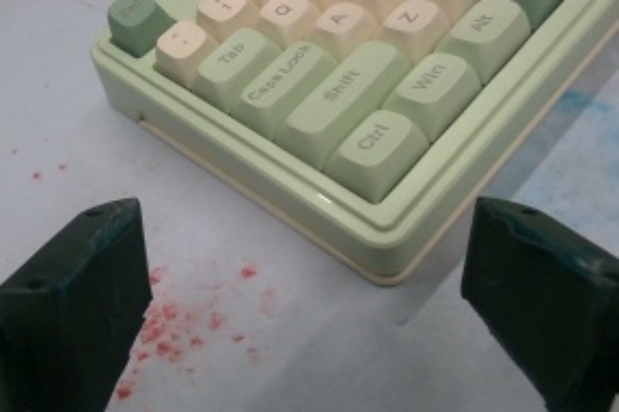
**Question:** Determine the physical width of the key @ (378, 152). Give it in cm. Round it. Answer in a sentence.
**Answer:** From the image, the width of the key @ (378, 152) is estimated at 2 cm.

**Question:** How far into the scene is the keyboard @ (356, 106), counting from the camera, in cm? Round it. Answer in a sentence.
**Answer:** The keyboard @ (356, 106) has a depth from the camera of 12 cm.

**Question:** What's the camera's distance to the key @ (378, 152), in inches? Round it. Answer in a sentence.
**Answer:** Measured from the camera, the key @ (378, 152) is 5 in away.

